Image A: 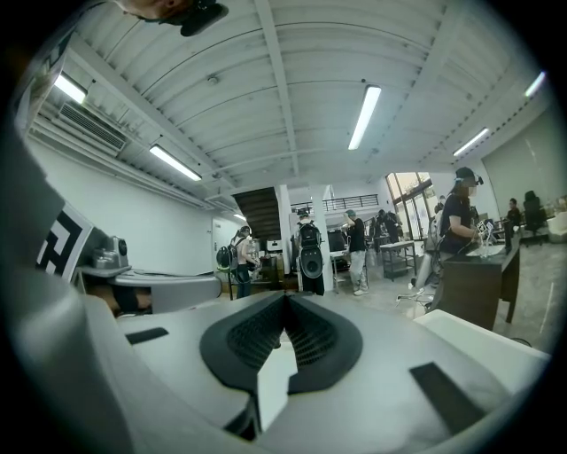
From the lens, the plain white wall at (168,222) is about 2.87 m away.
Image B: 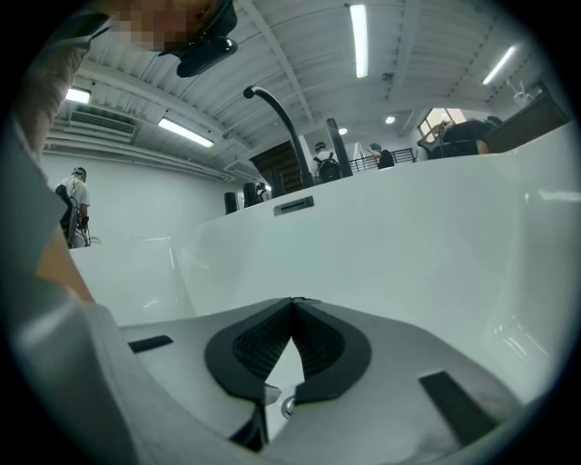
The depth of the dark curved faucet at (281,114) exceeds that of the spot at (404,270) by 0.10 m.
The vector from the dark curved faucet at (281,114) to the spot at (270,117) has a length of 2.94 m.
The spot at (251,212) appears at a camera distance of 0.41 m.
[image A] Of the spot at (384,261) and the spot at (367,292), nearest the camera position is the spot at (367,292).
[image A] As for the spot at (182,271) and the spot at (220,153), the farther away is the spot at (182,271).
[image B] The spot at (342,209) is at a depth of 0.31 m.
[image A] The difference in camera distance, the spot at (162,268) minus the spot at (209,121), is 0.97 m.
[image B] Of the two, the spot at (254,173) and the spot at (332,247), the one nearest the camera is the spot at (332,247).
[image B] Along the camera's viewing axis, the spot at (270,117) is 2.41 m out.
